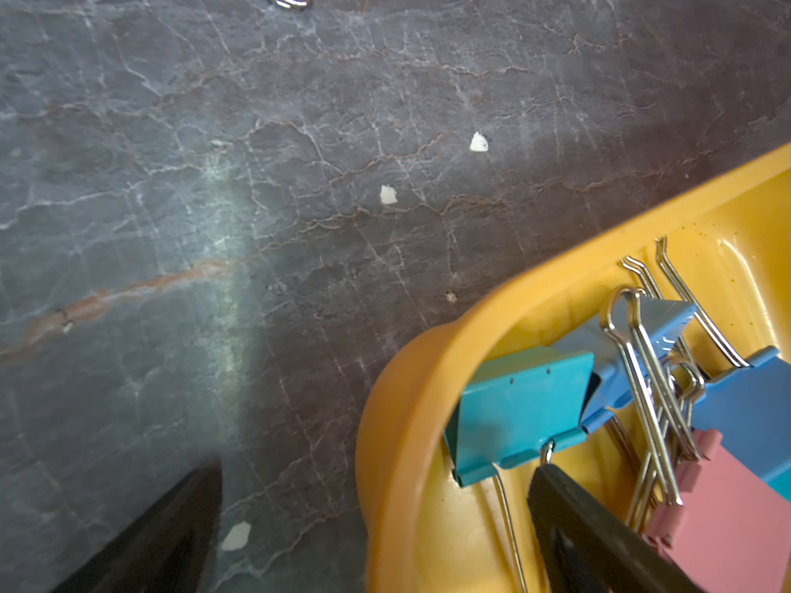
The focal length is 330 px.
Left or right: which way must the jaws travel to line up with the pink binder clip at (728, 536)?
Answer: Right
